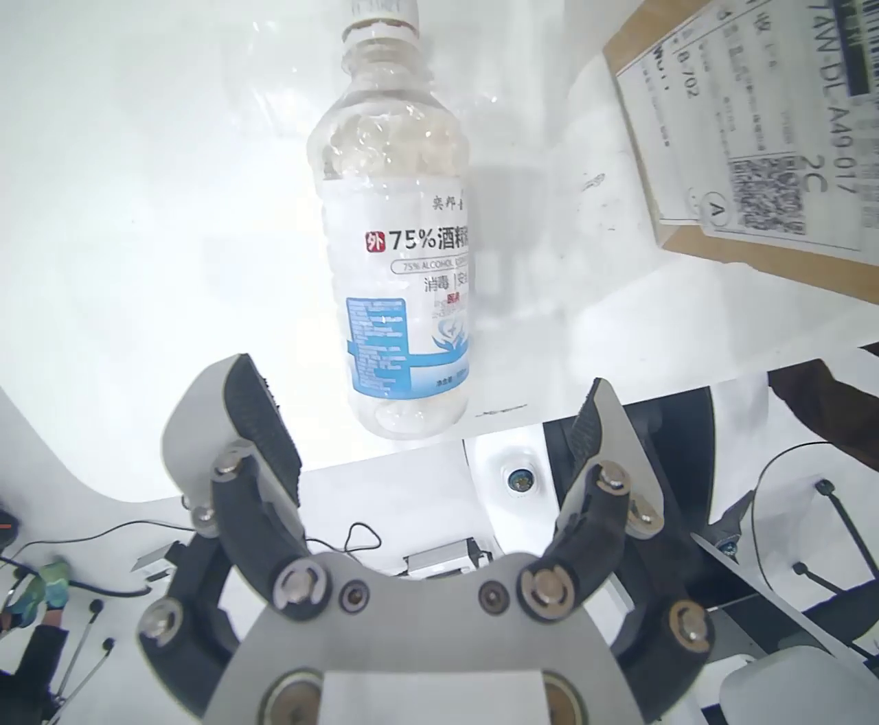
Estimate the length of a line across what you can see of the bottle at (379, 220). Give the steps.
Real size: about 5.9 cm
Edges: (323, 230), (467, 206)
Size in pixels = sqrt((467 - 323)^2 + (230 - 206)^2) = 146 px
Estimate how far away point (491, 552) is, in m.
1.226
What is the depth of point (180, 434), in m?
0.081
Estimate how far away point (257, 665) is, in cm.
4.8
